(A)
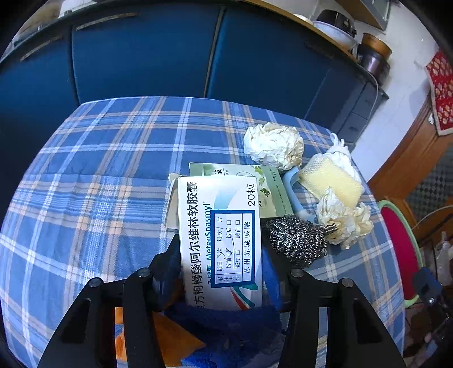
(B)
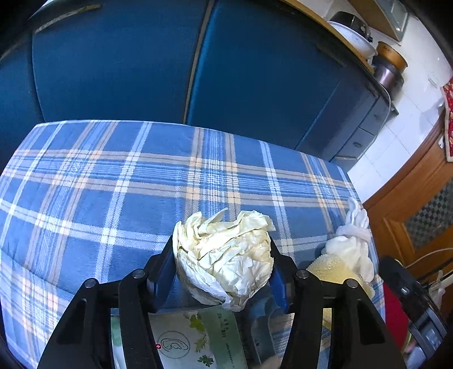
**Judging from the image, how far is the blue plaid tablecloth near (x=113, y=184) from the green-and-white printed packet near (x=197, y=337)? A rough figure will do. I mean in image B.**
14 cm.

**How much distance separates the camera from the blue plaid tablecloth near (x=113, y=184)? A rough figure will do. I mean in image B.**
14 cm.

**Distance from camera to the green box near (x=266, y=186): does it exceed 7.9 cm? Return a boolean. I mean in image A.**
True

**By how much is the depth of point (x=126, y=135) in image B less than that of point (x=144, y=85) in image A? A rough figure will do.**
19 cm.

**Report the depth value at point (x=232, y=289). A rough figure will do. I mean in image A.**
10 cm.

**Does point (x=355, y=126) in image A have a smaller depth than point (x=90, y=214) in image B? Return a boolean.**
False

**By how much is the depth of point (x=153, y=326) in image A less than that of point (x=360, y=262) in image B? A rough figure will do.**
7 cm.

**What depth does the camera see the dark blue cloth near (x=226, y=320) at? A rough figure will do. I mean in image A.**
8 cm.

